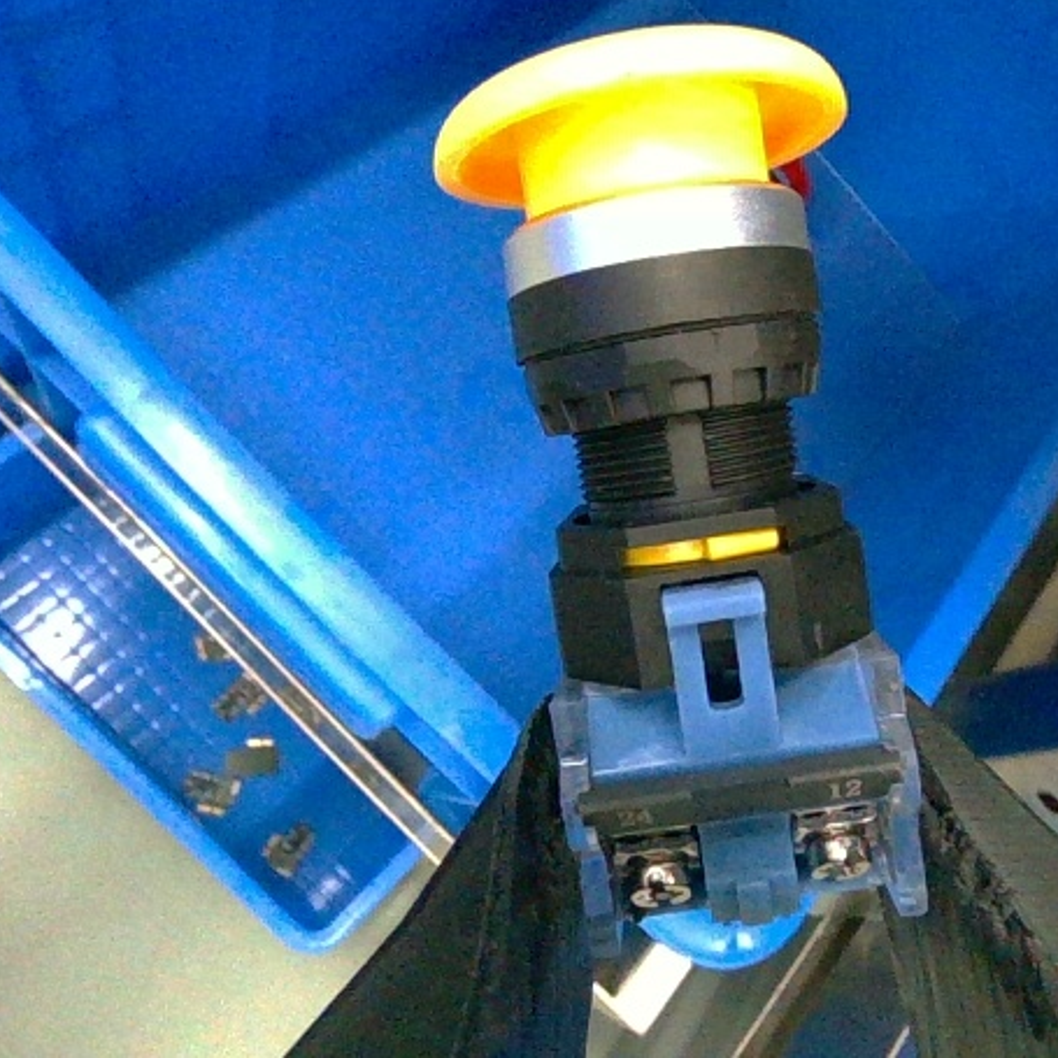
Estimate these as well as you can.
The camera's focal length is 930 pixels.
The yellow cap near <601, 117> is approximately 1.2 centimetres in width.
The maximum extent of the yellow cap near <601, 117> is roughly 3.6 centimetres.
